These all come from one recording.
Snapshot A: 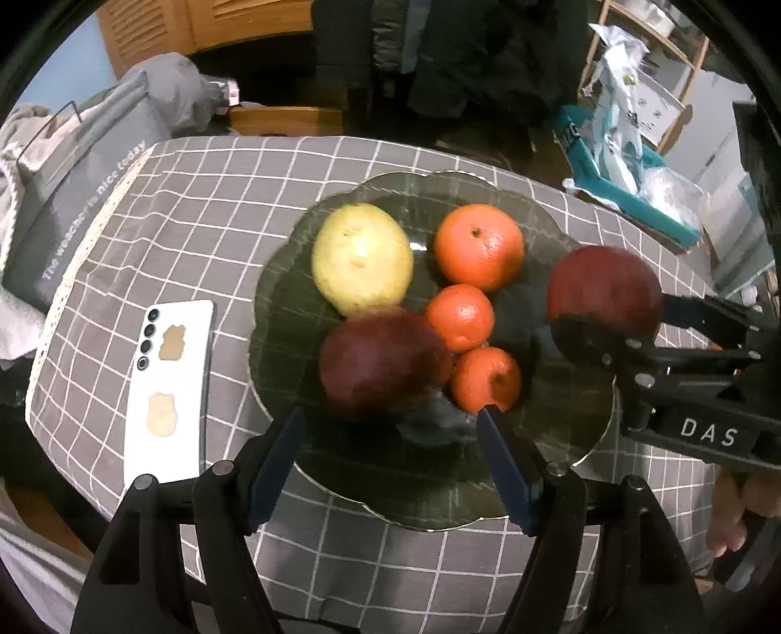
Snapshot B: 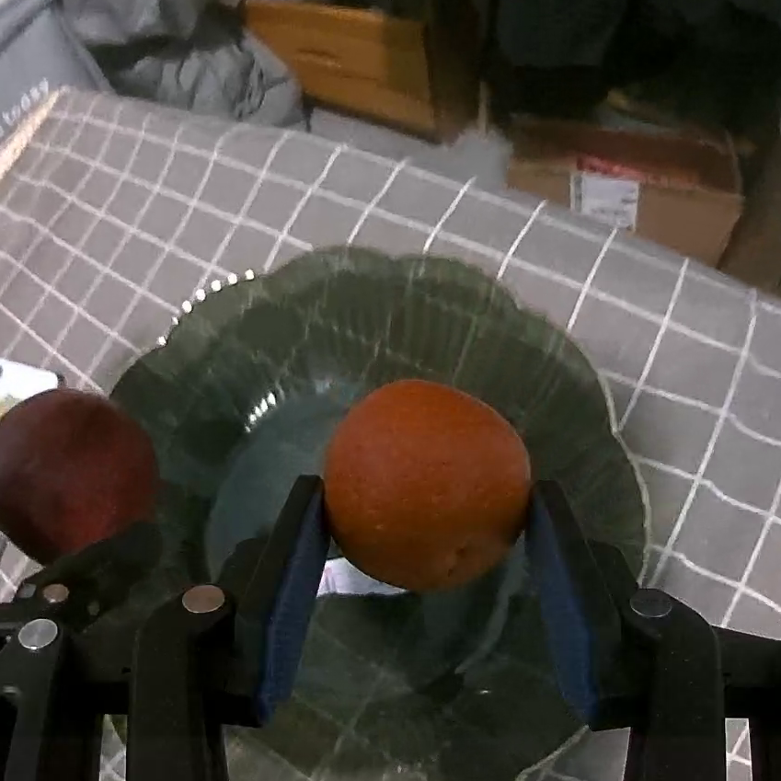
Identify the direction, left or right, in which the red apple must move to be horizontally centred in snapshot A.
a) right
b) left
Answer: b
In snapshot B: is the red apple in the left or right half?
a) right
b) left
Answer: b
